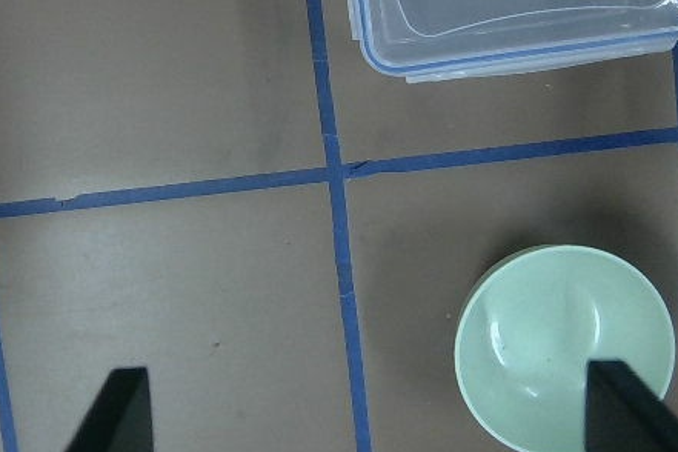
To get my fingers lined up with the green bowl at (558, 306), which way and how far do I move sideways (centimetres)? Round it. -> 15 centimetres right
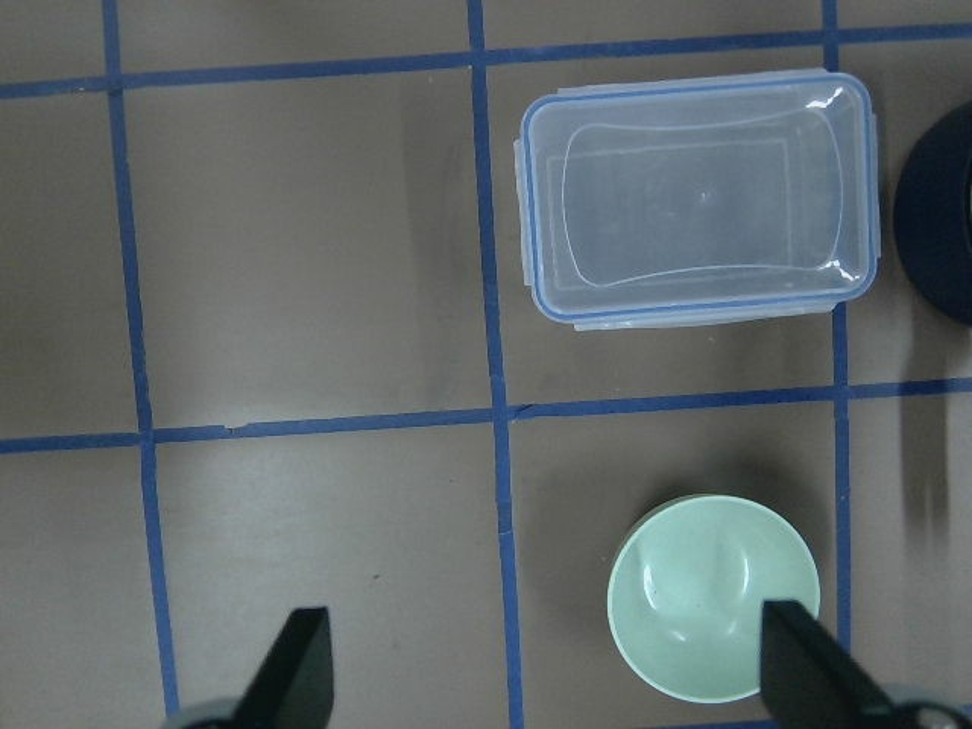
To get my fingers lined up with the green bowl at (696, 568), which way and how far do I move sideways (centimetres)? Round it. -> 13 centimetres right
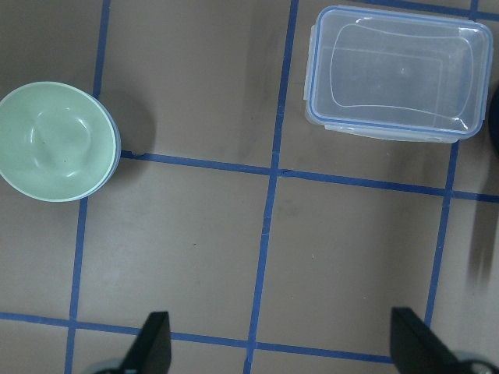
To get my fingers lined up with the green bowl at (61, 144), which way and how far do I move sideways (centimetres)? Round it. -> 26 centimetres left
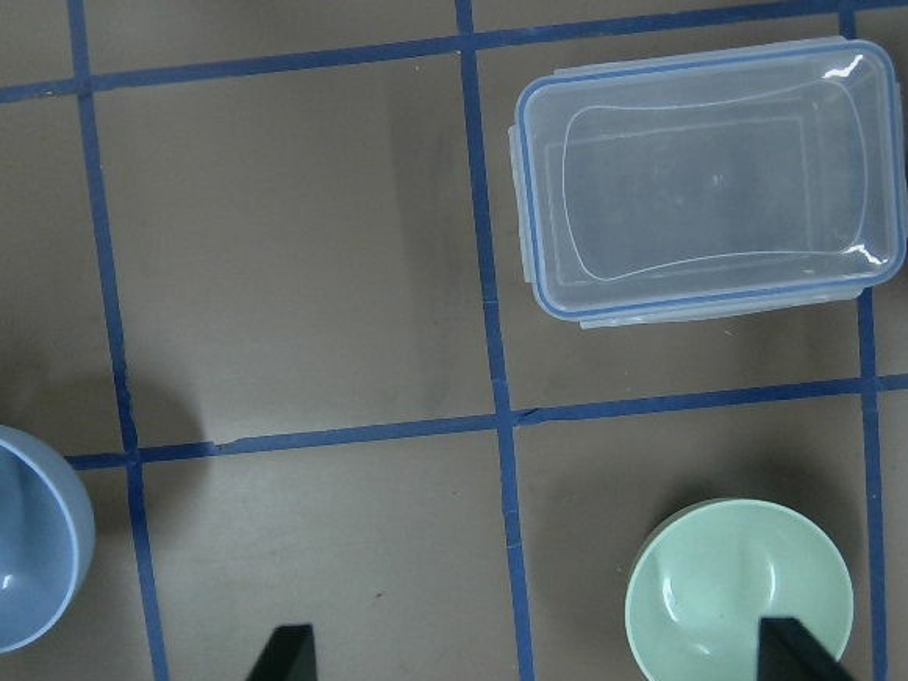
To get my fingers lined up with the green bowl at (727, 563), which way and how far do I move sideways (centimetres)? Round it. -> 15 centimetres right
